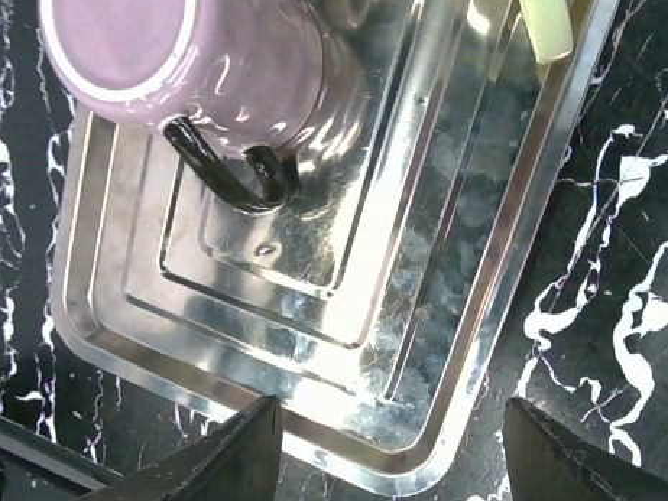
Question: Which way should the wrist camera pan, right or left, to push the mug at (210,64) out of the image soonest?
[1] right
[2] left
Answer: 1

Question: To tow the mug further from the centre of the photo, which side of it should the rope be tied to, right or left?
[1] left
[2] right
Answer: 1

